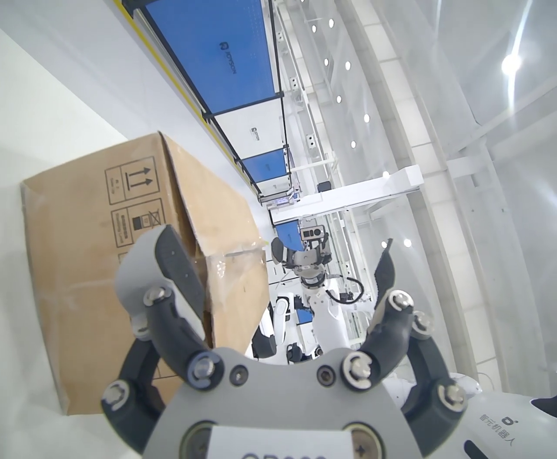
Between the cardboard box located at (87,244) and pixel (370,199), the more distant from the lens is pixel (370,199).
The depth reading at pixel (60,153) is 0.2 meters.
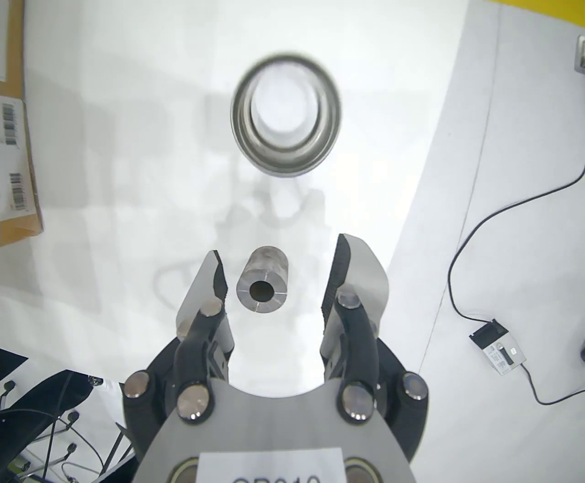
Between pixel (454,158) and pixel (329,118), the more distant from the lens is pixel (454,158).
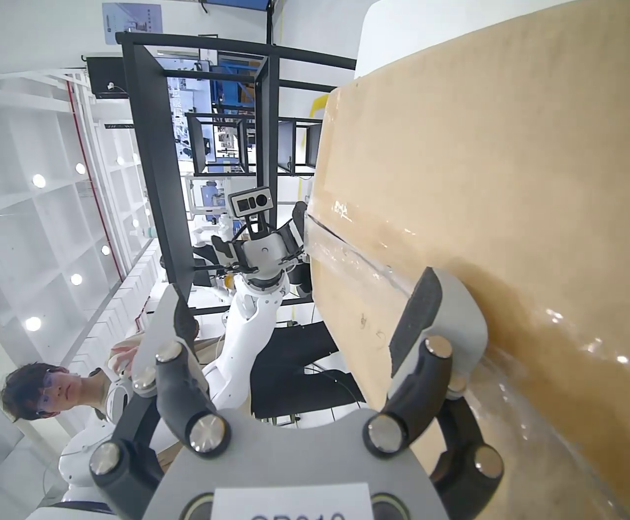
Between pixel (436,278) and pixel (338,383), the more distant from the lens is pixel (338,383).
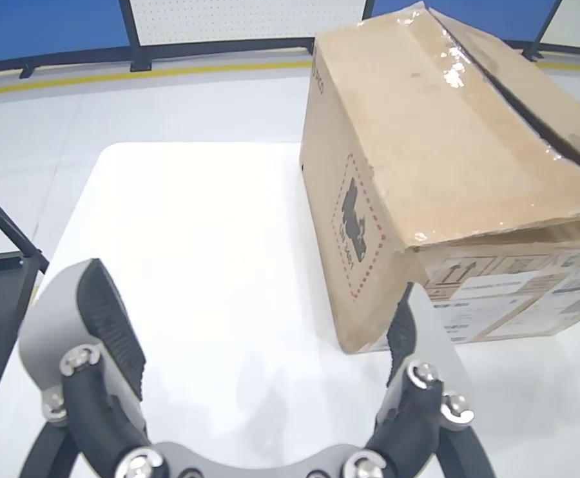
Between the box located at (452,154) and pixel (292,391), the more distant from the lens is pixel (292,391).
